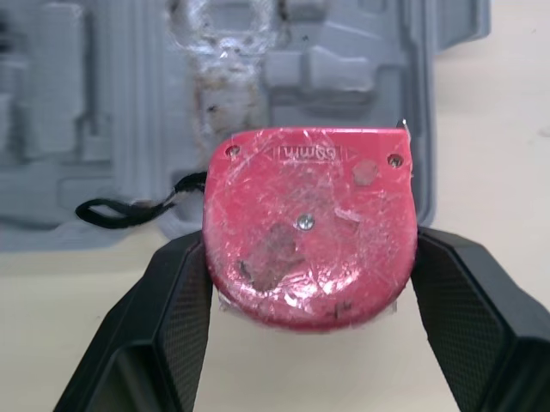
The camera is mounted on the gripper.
How much jaw opening does the red plastic tape measure at pixel (310, 225) require? Measure in inches. Digits only.
2.2
Depth reading at the red plastic tape measure at pixel (310, 225)? Measure in inches. Digits only.
3.4
